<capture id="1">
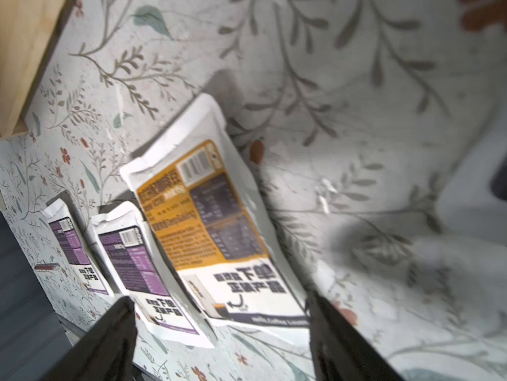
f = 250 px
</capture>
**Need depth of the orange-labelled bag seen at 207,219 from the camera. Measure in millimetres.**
Roughly 124mm.

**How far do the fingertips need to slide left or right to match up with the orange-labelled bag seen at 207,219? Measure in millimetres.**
Left: 10mm.

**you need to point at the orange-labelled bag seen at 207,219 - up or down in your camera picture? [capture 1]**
Up.

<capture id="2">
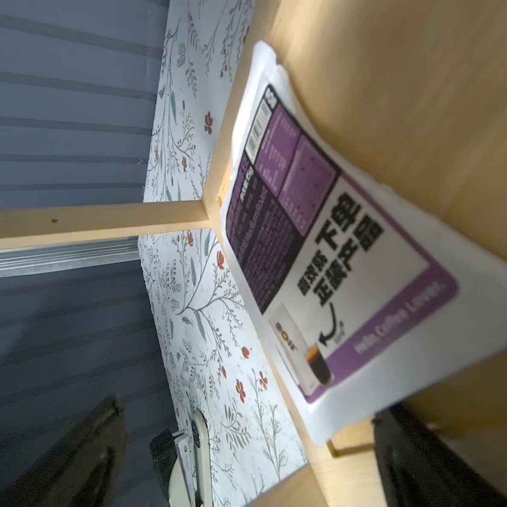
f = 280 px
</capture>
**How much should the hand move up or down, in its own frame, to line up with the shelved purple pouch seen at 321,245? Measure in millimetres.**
Up: 43mm.

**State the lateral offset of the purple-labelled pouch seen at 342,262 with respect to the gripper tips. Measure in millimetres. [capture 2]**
Right: 29mm.

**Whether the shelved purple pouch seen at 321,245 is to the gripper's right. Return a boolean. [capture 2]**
True

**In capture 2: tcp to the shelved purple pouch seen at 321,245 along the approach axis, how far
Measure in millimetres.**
Roughly 29mm.

